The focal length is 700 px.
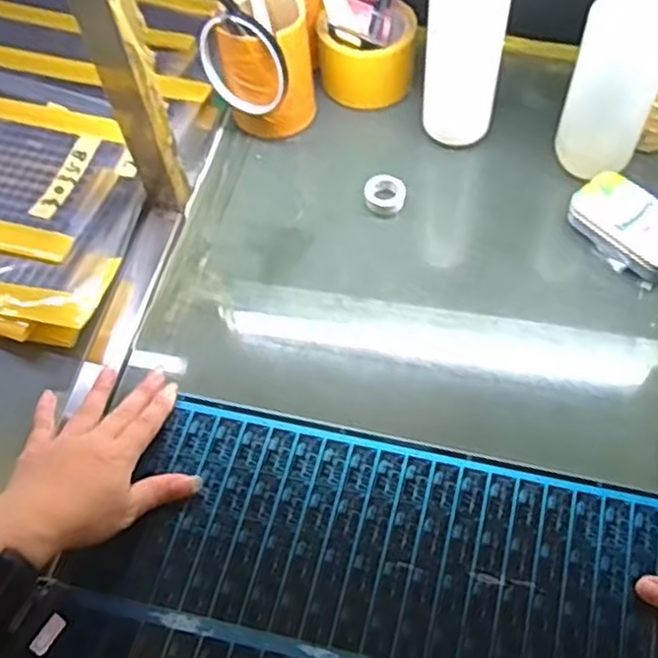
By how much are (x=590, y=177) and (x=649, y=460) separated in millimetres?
276

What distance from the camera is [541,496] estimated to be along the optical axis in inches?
19.59

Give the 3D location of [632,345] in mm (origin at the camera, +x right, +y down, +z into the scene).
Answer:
(257, 14, 573)

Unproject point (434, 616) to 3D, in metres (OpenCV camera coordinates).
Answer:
(0.074, 0.199, 0.454)

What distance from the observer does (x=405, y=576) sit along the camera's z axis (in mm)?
471

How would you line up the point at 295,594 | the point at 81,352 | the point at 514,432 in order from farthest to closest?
the point at 81,352 → the point at 514,432 → the point at 295,594

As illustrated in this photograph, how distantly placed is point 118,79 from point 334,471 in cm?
33.3

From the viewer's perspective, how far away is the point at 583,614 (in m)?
0.450

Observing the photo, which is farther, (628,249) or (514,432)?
(628,249)

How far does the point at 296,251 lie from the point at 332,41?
0.708 ft

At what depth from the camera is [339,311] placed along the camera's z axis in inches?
24.03

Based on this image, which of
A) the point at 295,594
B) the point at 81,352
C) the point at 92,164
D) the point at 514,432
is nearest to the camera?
the point at 295,594

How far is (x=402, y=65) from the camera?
711 millimetres

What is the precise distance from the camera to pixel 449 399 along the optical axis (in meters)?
0.549

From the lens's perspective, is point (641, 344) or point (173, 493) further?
point (641, 344)

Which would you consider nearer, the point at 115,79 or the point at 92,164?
the point at 115,79

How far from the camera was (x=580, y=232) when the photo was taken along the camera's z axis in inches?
25.01

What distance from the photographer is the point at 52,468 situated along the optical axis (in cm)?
46.4

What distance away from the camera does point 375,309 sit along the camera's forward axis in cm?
61.1

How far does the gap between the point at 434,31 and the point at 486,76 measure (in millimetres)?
60

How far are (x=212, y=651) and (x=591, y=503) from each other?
29.2cm

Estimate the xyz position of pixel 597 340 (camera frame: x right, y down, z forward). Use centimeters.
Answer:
(22.9, 1.1, 58.0)

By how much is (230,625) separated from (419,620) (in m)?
0.130
